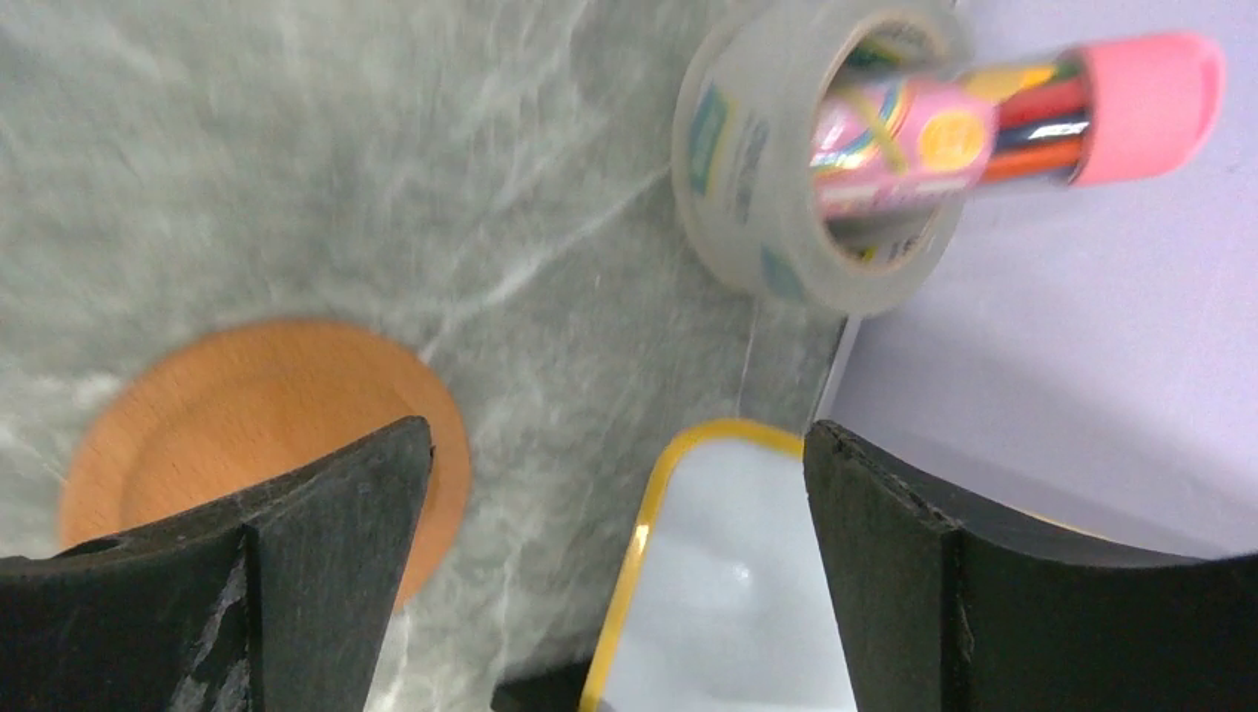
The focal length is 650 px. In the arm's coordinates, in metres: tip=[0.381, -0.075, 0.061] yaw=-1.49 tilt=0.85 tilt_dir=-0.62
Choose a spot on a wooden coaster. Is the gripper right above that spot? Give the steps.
Wooden coaster: at (260, 399)
Going straight down, the gripper lands at: (509, 375)
Gap right in the image ≈ -0.066 m
Gap up in the image ≈ 0.006 m (measured parallel to the ground, though from here the point appears below the landing spot)
Image right, in the arm's axes = (cos(yaw), sin(yaw)) = (cos(-1.49), sin(-1.49)) = (0.081, -0.997)
Image up, in the arm's axes = (-sin(yaw), cos(yaw)) = (0.997, 0.081)
Move = gap right · image right + gap up · image up = -0.066 · (0.081, -0.997) + 0.006 · (0.997, 0.081) = (0.001, 0.066) m
Target = tip + move = (0.381, -0.075) + (0.001, 0.066) = (0.382, -0.009) m
Length of the move = √(0.001² + 0.066²) = 0.066 m
Lined up (within 0.02 m)? 0.066 ≥ 0.02, so no
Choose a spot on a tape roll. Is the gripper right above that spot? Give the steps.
Tape roll: at (766, 63)
Going straight down, the gripper lands at: (509, 375)
Gap right in the image ≈ 0.073 m
Gap up in the image ≈ 0.090 m
Image right, in the arm's axes = (cos(yaw), sin(yaw)) = (cos(-1.49), sin(-1.49)) = (0.081, -0.997)
Image up, in the arm's axes = (-sin(yaw), cos(yaw)) = (0.997, 0.081)
Move = gap right · image right + gap up · image up = 0.073 · (0.081, -0.997) + 0.090 · (0.997, 0.081) = (0.096, -0.065) m
Target = tip + move = (0.381, -0.075) + (0.096, -0.065) = (0.477, -0.140) m
Length of the move = √(0.096² + (-0.065)²) = 0.116 m
Lined up (within 0.02 m)? 0.116 ≥ 0.02, so no
